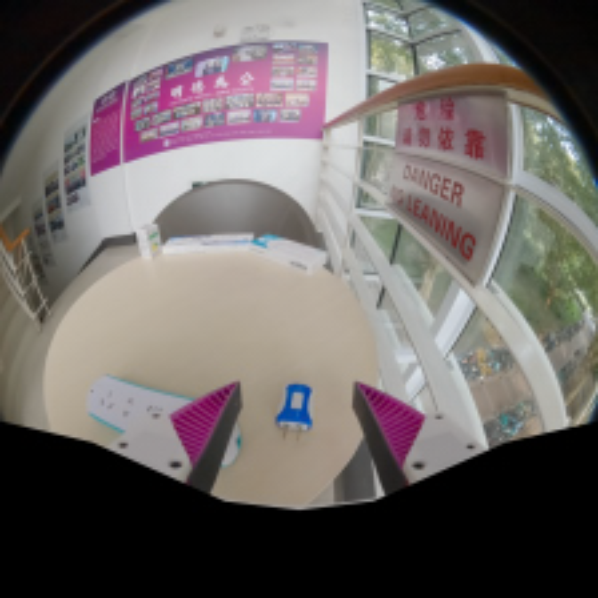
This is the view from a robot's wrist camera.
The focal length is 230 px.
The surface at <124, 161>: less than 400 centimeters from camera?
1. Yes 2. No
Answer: 1. Yes
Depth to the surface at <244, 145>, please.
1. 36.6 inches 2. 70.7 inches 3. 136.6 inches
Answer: 2. 70.7 inches
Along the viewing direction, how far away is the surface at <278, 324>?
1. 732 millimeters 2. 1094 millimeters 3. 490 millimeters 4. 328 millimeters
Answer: 4. 328 millimeters
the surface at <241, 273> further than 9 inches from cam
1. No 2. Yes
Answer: 2. Yes
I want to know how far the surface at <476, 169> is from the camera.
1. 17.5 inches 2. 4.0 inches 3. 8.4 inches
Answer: 3. 8.4 inches
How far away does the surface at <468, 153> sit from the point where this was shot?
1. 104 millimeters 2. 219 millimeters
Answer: 2. 219 millimeters
